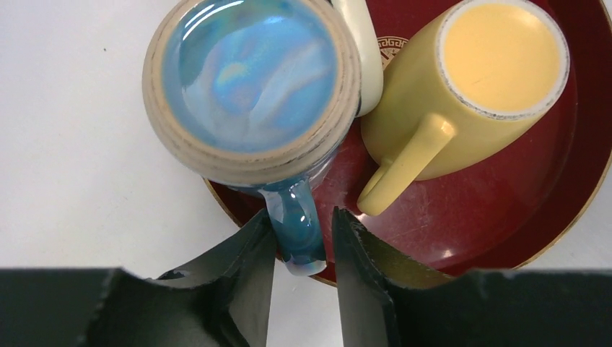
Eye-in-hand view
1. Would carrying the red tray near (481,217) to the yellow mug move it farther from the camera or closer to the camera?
closer
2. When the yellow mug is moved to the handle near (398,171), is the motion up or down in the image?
down
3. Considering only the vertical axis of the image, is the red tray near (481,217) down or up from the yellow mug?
down
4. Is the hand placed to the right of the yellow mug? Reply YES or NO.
NO
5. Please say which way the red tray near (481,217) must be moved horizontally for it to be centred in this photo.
left
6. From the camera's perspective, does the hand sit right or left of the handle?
left
